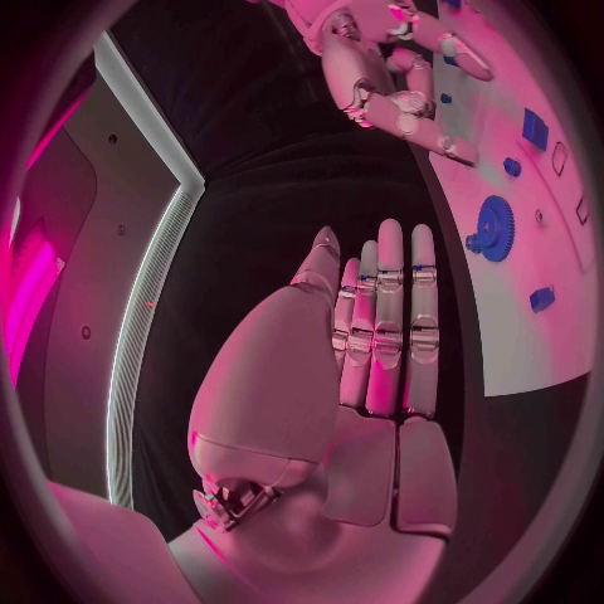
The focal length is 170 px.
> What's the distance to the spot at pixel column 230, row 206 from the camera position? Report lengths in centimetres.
105.3
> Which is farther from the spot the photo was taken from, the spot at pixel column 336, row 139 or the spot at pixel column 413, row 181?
spot at pixel column 336, row 139
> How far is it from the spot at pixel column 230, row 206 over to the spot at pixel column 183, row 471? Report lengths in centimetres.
128.0
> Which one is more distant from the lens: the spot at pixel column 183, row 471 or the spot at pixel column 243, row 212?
spot at pixel column 243, row 212
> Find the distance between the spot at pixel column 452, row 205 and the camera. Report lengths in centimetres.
23.7
